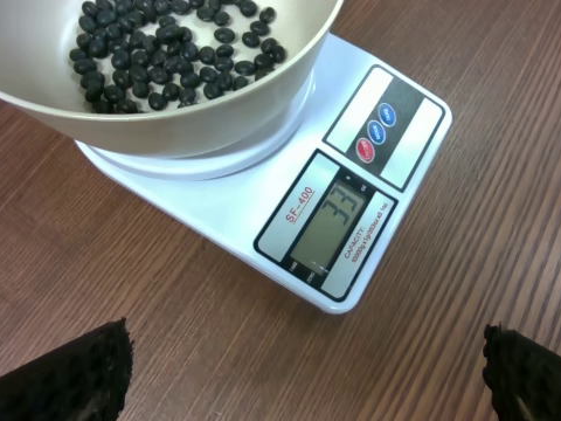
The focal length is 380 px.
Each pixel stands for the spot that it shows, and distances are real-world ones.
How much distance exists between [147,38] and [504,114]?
23.4cm

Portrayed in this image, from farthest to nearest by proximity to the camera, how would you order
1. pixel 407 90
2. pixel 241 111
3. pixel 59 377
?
pixel 407 90
pixel 241 111
pixel 59 377

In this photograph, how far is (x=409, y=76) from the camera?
0.856 feet

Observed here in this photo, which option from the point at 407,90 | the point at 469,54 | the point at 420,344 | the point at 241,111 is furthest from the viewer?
the point at 469,54

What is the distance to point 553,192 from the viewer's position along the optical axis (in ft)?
0.766

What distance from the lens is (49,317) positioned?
0.209 m

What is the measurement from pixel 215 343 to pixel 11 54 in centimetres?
16.5

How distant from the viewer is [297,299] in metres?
0.212

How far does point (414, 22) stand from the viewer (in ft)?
0.909

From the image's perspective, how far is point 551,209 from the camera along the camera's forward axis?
0.230m

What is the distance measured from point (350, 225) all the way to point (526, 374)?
13.3 cm

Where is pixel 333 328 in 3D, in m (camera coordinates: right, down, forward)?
(0.030, 0.065, 0.207)

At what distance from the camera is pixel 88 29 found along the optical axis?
0.214 m

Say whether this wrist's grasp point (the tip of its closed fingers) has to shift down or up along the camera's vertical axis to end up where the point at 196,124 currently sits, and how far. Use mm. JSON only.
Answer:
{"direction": "up", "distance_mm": 65}

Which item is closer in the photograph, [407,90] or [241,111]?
[241,111]

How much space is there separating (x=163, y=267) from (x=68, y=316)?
5.3 centimetres

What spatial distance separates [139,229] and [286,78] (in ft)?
0.428

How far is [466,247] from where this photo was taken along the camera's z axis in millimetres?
221

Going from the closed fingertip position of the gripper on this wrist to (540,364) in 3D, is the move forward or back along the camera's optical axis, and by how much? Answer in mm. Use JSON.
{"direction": "back", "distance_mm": 23}

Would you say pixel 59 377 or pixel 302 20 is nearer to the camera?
pixel 59 377

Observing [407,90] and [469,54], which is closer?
[407,90]

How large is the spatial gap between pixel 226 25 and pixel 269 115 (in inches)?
3.49

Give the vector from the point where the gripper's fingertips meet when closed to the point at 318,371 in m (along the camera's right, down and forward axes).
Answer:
(0.012, 0.051, 0.105)

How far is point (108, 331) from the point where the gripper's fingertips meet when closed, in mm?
48

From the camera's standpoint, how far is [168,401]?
0.195 m

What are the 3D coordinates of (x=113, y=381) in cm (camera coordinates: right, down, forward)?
(-3.9, 4.0, 9.2)

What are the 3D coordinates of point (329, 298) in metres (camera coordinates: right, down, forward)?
(0.025, 0.045, 0.194)
